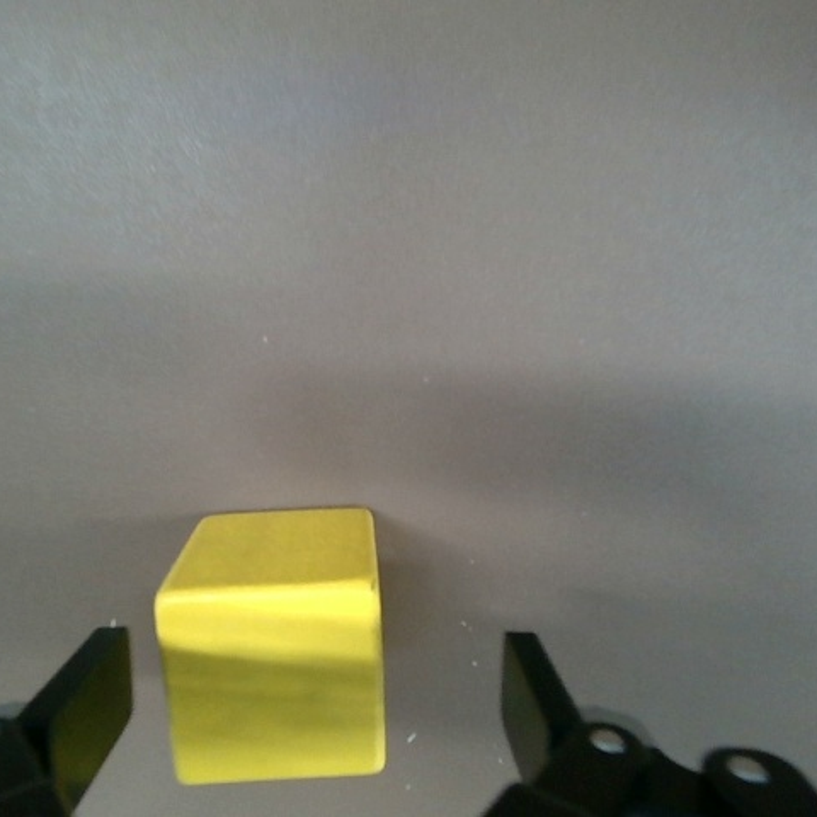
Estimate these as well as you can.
**Question:** To center the gripper on the yellow block near column 273, row 664, go left or right?
**Answer:** left

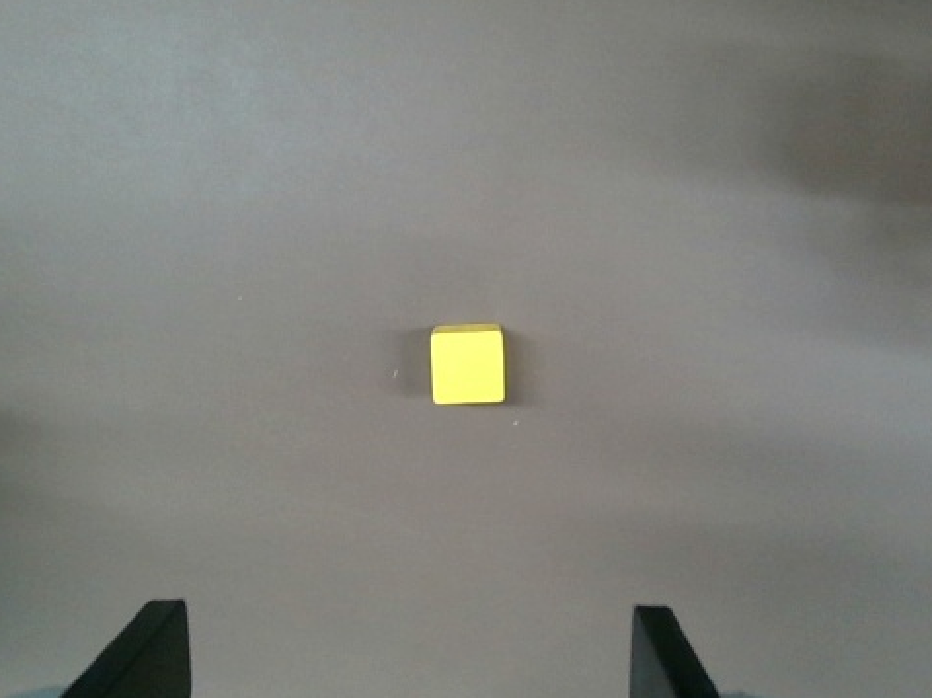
**Question:** To center the gripper on the block near column 468, row 365, go left or right?
**Answer:** right

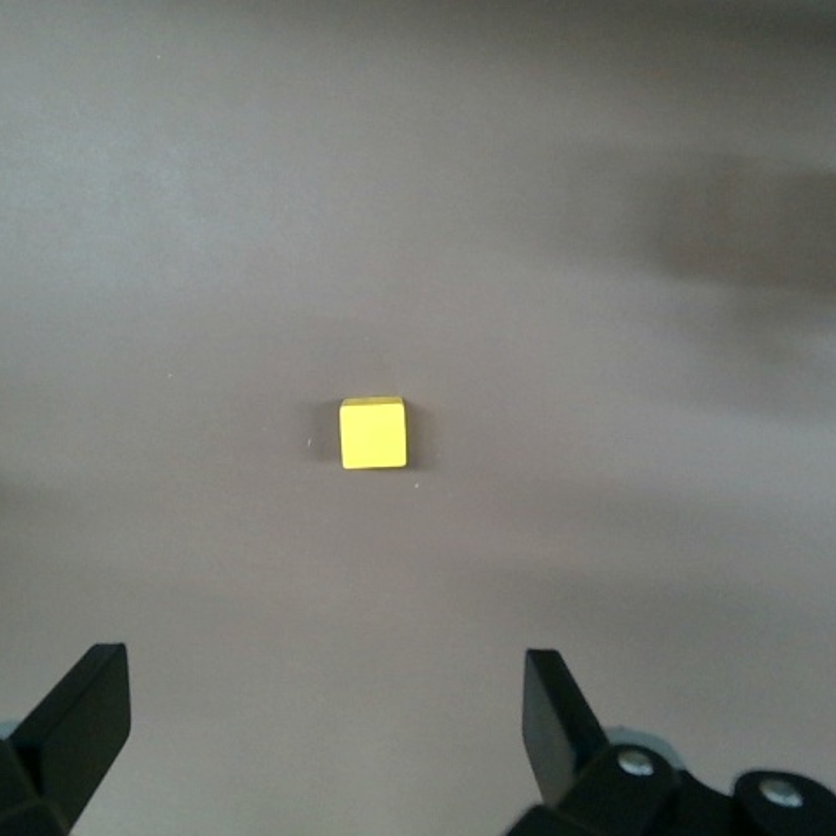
**Question:** To center the gripper on the block near column 373, row 434, go left or right?
**Answer:** right

